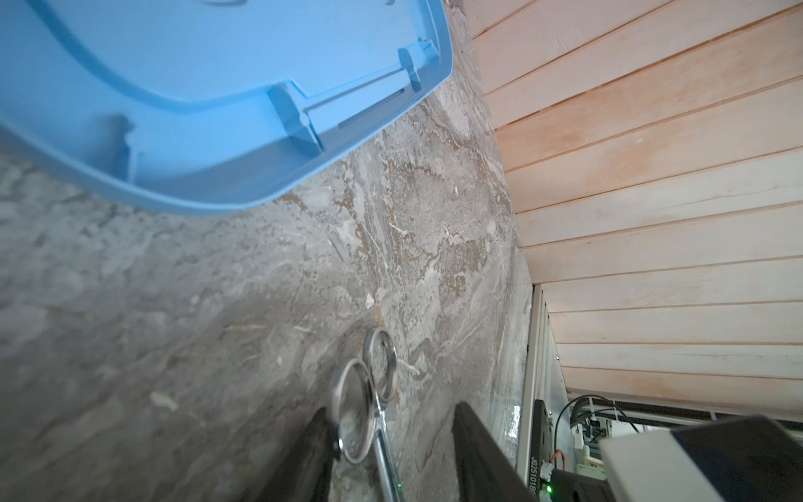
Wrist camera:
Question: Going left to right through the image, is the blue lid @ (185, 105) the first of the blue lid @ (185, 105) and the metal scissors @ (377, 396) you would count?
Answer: yes

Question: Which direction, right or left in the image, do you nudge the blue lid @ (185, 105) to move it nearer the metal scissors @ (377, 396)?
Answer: right

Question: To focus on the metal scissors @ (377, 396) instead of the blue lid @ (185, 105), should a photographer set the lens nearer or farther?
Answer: farther

